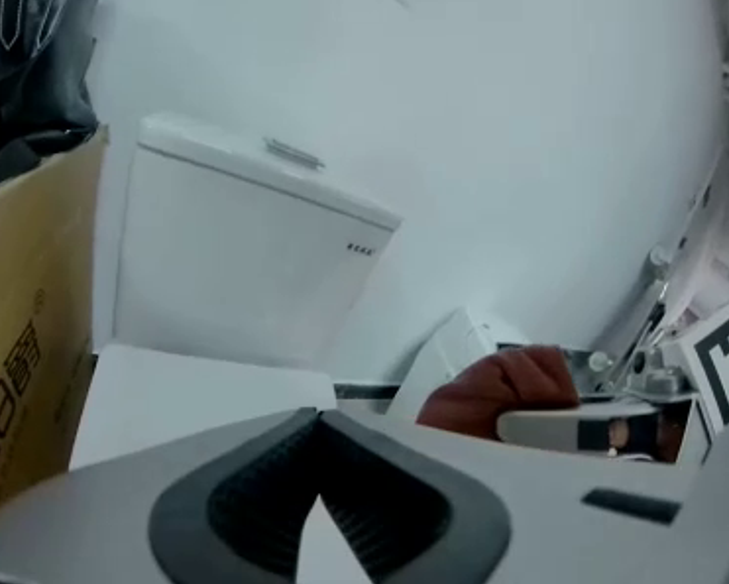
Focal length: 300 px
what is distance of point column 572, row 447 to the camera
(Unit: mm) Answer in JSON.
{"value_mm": 158}

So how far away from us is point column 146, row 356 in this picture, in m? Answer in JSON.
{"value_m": 0.33}

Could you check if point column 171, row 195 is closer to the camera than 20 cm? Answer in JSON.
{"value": false}

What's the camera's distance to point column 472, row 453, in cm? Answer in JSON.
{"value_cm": 8}

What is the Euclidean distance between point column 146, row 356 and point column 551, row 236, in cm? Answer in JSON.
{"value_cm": 118}

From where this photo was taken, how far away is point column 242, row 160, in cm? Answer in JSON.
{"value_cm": 28}

